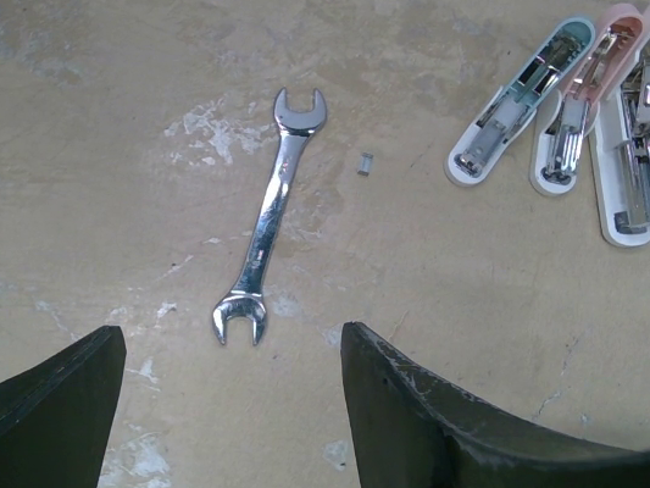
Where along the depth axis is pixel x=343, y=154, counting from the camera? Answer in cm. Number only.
34.7
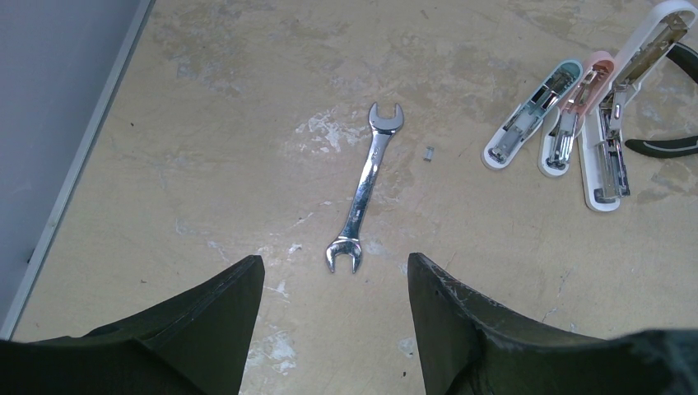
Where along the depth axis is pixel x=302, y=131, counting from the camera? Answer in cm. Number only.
34.8
